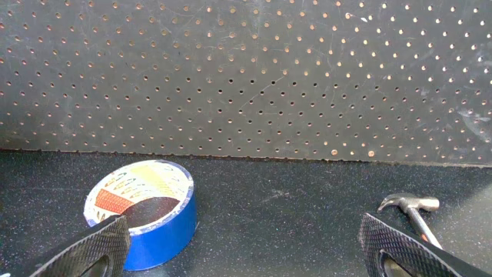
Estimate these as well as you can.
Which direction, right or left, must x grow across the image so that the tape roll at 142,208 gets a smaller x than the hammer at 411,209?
right
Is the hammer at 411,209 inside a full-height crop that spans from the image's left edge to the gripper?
no
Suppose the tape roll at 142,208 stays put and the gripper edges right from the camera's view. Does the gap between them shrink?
no
